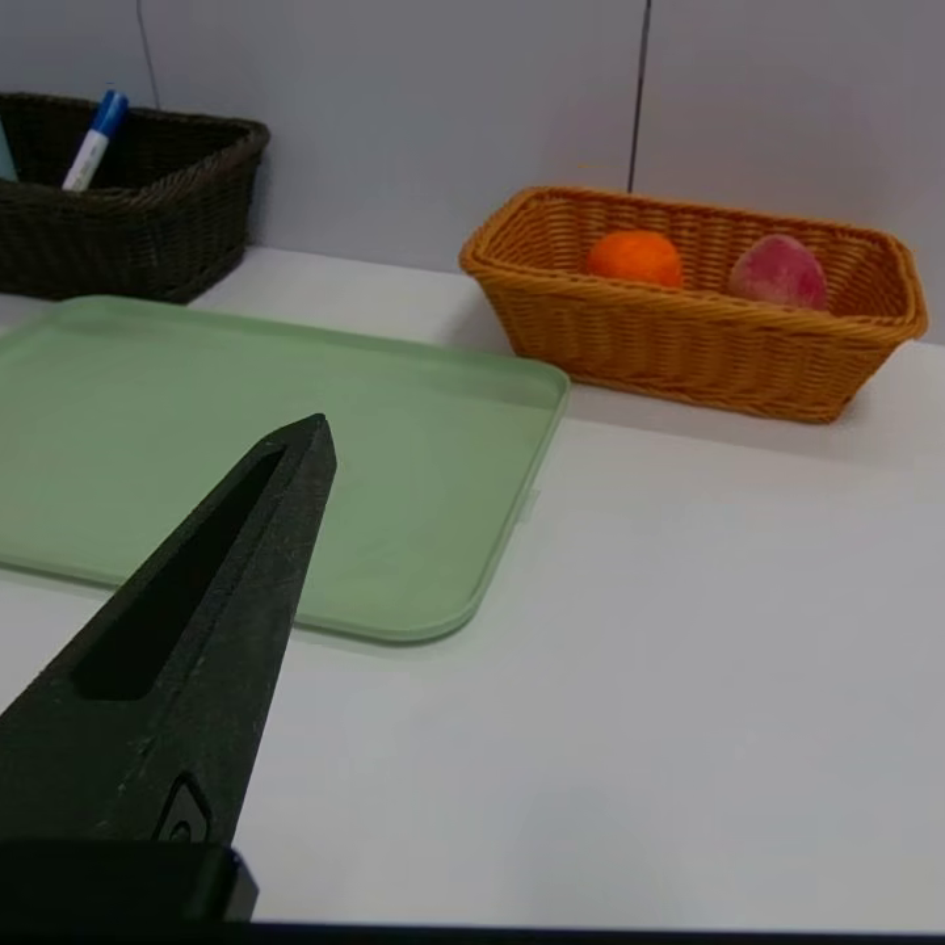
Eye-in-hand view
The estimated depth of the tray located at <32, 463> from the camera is 18.2 inches.
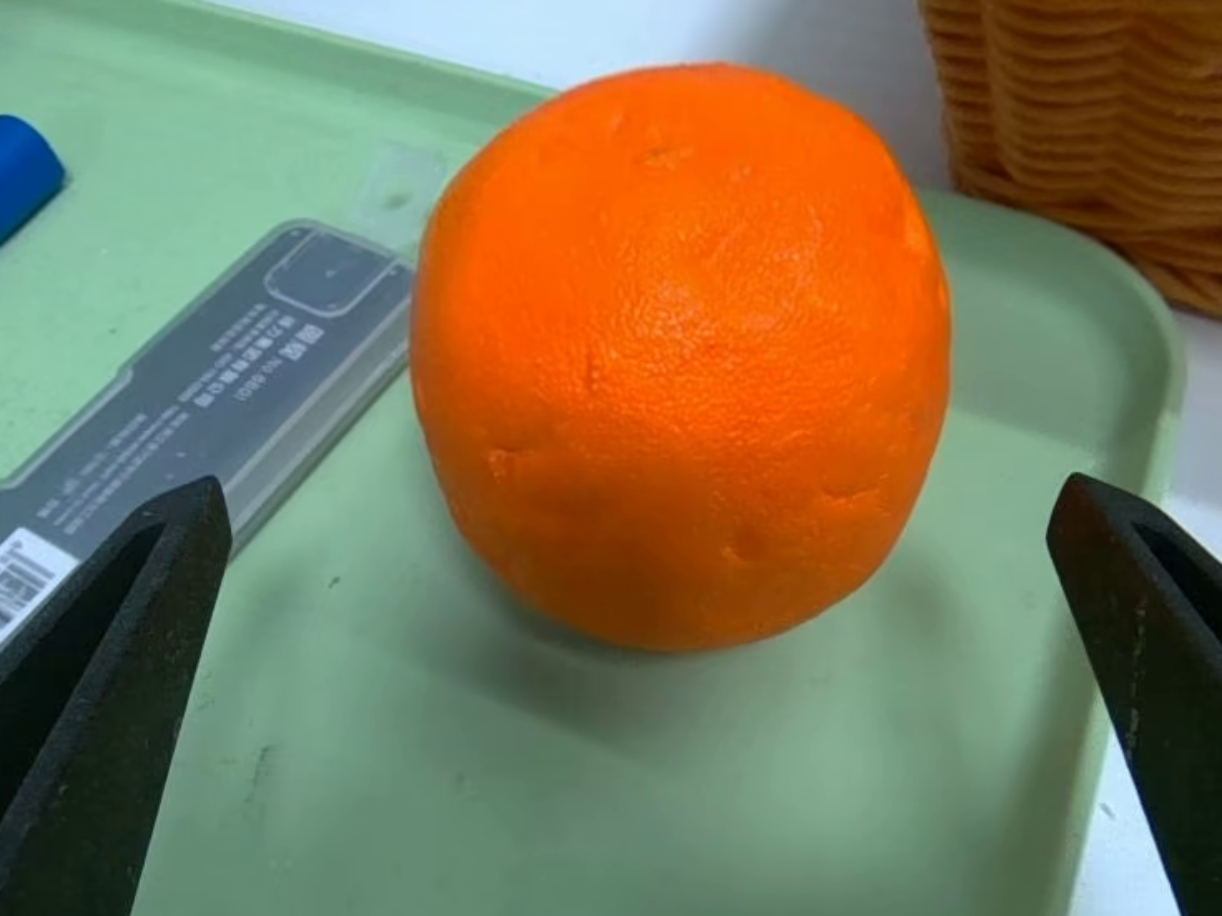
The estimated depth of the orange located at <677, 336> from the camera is 4.6 inches.
